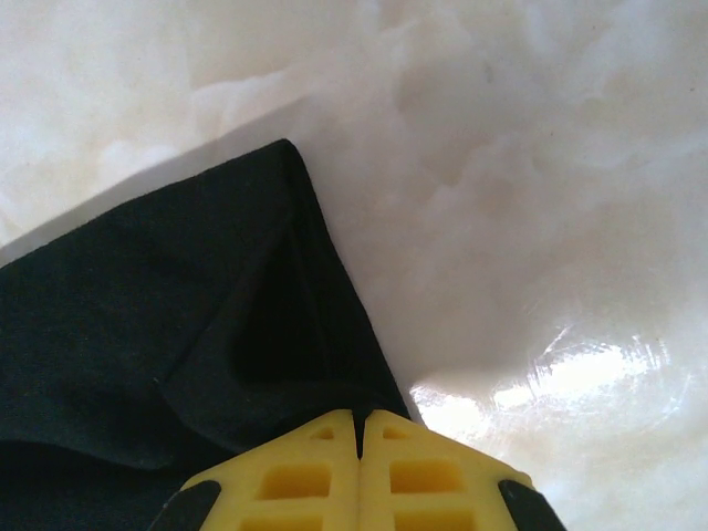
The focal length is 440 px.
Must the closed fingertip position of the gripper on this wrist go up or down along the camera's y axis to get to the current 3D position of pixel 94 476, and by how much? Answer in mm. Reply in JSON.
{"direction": "down", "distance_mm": 24}

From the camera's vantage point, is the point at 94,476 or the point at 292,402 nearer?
the point at 292,402

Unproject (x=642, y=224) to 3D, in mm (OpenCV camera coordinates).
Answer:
(58, -9, 86)

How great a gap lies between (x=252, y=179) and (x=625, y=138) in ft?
0.246

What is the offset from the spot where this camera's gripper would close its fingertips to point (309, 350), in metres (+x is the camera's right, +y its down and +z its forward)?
(-0.011, -0.018, 0.003)

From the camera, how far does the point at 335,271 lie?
0.096 meters

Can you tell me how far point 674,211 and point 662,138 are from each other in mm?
14

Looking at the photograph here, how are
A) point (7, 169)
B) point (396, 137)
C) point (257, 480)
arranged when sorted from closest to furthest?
point (257, 480) < point (396, 137) < point (7, 169)

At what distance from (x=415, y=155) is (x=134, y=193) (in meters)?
0.069

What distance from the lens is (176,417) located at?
0.357 ft

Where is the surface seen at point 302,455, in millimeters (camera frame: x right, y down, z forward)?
(-9, 31, 72)

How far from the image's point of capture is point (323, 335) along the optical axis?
9.6 cm

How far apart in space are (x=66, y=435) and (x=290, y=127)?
3.99 inches

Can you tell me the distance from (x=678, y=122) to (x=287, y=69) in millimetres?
77

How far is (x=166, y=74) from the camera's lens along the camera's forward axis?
98 millimetres

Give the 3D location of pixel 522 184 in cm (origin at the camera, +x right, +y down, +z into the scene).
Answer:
(3.4, -1.8, 8.9)

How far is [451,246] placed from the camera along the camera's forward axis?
9.5 cm

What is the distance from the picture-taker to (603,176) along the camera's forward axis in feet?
0.280

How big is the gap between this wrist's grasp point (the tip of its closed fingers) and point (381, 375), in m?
0.015

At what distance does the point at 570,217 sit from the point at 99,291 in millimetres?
110

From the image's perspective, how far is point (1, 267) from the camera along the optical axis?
12.2 centimetres

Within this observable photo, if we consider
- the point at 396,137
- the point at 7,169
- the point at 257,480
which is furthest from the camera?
the point at 7,169

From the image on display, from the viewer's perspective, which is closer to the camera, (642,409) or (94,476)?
(642,409)

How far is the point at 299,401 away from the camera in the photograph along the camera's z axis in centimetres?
9.2

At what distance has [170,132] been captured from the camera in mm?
101

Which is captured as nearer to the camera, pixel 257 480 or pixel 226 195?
pixel 257 480

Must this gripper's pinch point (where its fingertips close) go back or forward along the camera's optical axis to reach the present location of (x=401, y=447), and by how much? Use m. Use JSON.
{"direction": "back", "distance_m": 0.019}
